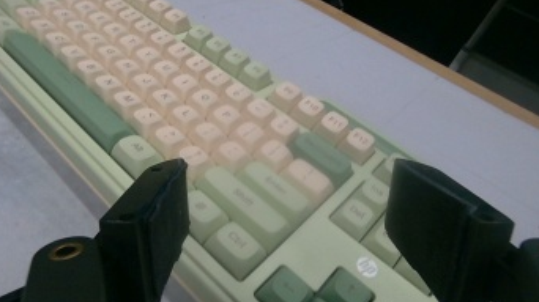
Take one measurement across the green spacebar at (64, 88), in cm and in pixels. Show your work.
Real size: about 1.7 cm
Edge pixels: (55, 98), (76, 77)
Size in pixels = sqrt((76 - 55)^2 + (98 - 77)^2) = 30 px
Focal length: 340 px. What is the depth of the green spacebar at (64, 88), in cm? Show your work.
Distance from the camera = focal length * real size / size in pixels = 340 * 1.7 / 30 = 19.3 cm
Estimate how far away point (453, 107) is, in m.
0.348
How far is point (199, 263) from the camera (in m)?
0.145
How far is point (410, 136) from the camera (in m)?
0.294
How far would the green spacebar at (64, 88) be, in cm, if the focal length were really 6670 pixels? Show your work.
Distance from the camera = focal length * real size / size in pixels = 6670 * 1.7 / 30 = 378.0 cm
